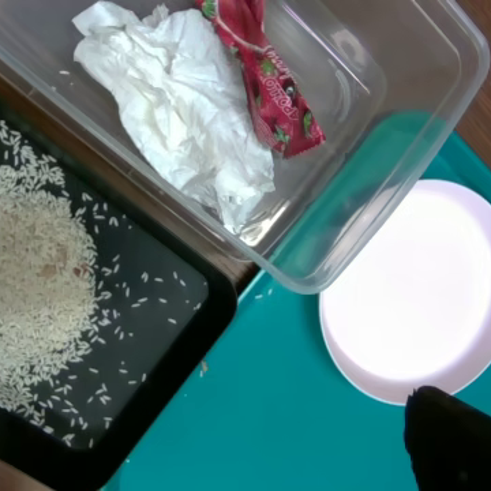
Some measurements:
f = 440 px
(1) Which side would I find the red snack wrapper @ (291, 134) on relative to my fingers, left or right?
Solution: right
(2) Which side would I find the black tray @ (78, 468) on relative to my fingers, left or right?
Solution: left
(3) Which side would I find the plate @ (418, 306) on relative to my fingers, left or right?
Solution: right
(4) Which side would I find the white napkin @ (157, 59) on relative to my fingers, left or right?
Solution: left
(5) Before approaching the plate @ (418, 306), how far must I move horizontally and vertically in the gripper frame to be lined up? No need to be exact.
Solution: 19 centimetres to the right / 14 centimetres down
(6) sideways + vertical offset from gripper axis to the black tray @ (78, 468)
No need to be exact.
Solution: 9 centimetres to the left / 22 centimetres down
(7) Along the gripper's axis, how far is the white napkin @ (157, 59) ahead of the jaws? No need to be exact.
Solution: approximately 24 centimetres
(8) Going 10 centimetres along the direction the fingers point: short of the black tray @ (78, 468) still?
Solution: yes
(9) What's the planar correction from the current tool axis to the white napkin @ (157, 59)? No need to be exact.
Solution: 3 centimetres to the left / 6 centimetres up
